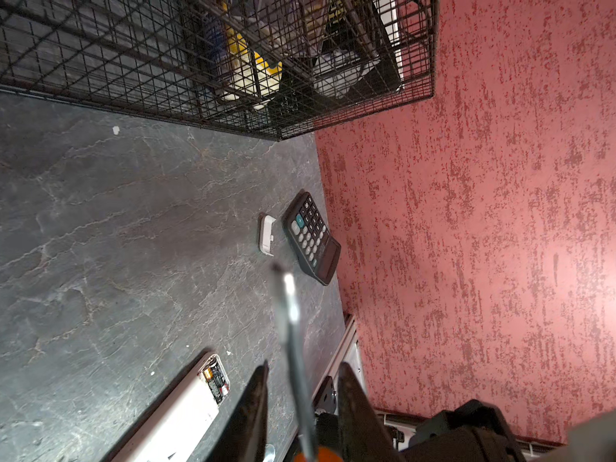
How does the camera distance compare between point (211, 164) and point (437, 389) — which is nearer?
point (211, 164)

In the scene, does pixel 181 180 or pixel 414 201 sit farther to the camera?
pixel 414 201

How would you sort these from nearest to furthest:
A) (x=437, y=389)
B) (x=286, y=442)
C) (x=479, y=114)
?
(x=286, y=442)
(x=479, y=114)
(x=437, y=389)

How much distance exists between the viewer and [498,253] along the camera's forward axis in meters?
0.56

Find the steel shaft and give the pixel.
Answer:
(290,304)

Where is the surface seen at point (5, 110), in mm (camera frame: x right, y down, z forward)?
(-194, -73, 161)

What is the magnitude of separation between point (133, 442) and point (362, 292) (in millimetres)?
585

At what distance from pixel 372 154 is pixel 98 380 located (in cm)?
60.5

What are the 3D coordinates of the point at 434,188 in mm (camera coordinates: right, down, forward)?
(283, -91, 590)

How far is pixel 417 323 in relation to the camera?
2.193 ft

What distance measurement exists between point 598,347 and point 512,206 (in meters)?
0.31

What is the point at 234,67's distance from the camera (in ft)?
0.93

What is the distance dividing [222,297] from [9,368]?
17.6 cm

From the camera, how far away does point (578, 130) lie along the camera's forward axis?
47.7 cm

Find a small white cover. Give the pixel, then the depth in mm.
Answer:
(267, 234), 401 mm

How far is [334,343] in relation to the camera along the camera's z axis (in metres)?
0.61

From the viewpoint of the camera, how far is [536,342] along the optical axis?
57.1 cm

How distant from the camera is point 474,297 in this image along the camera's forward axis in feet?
1.97

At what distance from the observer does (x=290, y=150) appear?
49.9 cm
